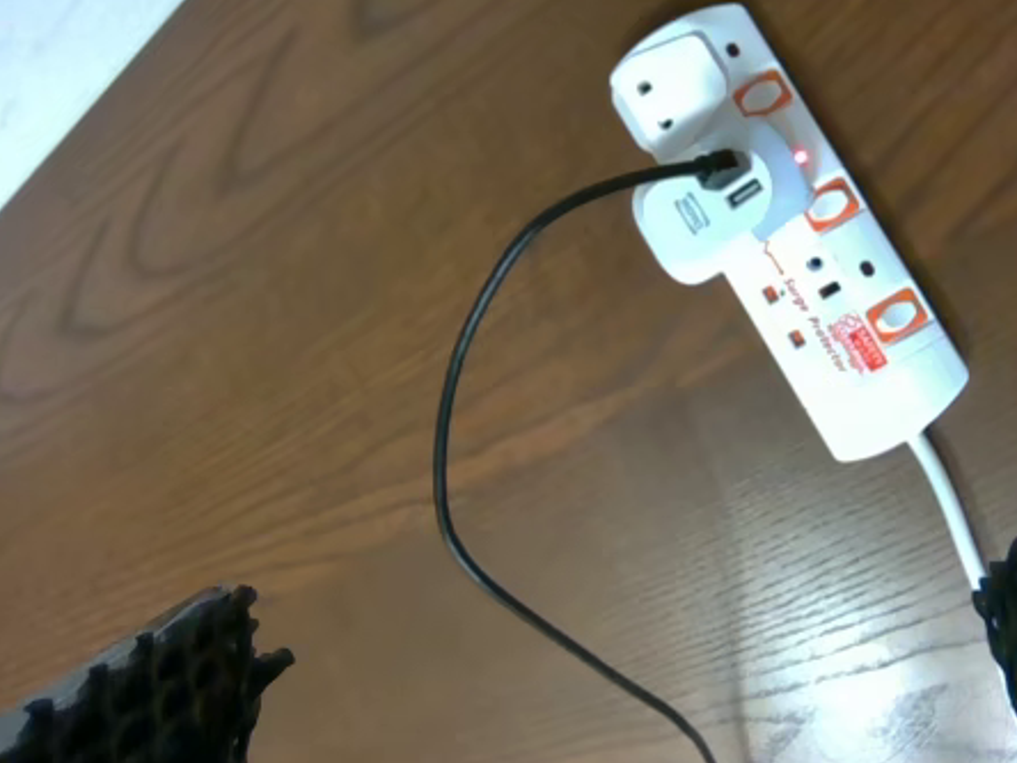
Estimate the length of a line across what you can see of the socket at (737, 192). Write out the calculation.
True size ≈ 20.8 cm
Opposite edges: (641, 39), (895, 445)
Apparent size = √((895 − 641)² + (445 − 39)²) = 479 px
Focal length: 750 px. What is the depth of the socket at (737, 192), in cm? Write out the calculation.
Distance = focal length × true size ÷ apparent size = 750 × 20.8 ÷ 479 = 32.6 cm
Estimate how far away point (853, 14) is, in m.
0.32
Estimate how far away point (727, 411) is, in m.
0.36
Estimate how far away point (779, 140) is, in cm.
28.6
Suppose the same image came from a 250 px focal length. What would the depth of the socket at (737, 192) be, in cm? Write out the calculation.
Distance = focal length × true size ÷ apparent size = 250 × 20.8 ÷ 479 = 10.9 cm
